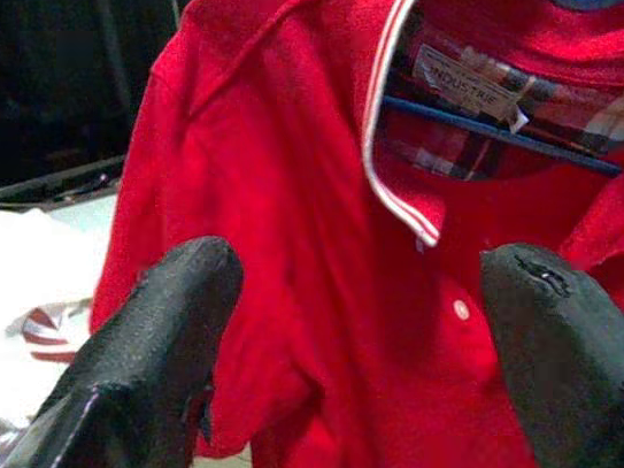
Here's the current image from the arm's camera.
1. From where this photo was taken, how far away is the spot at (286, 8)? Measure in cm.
Around 20.6 cm
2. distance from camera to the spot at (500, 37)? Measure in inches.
Around 7.8 in
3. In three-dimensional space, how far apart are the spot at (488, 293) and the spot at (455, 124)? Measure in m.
Around 0.153 m
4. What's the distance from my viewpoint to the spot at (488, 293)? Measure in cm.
Around 9.8 cm
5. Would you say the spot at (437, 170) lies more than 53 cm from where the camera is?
No
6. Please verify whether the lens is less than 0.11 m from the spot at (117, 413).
Yes
